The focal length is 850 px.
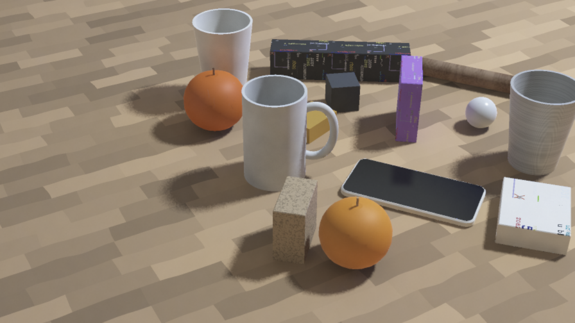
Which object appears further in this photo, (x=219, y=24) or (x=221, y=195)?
(x=219, y=24)

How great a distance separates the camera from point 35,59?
1.244 m

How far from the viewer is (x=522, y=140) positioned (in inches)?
38.81

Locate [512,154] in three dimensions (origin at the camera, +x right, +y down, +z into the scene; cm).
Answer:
(26.8, -0.9, 101.2)

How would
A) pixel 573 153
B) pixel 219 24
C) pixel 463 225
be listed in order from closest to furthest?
pixel 463 225
pixel 573 153
pixel 219 24

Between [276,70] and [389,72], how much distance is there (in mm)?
158

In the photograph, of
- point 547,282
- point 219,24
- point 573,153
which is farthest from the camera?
point 219,24

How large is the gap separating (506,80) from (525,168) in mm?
190

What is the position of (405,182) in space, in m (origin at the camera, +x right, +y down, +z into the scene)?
(0.137, 0.025, 0.979)

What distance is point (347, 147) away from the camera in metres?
1.055

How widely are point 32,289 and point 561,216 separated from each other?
55.0 centimetres

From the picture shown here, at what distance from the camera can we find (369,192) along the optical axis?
96.3cm

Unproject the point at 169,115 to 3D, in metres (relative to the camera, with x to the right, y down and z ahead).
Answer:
(-0.156, -0.060, 1.115)

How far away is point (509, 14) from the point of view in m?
1.384

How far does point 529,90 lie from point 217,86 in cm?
37.6

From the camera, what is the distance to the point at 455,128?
1093 millimetres

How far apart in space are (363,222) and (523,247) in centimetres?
18.9

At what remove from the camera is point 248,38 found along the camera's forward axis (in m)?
1.097

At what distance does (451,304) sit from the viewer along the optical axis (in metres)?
0.825

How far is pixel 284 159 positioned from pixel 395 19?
0.501 metres

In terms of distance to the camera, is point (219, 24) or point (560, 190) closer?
point (560, 190)

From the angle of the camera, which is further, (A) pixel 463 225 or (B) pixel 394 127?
(B) pixel 394 127

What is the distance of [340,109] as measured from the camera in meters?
1.121
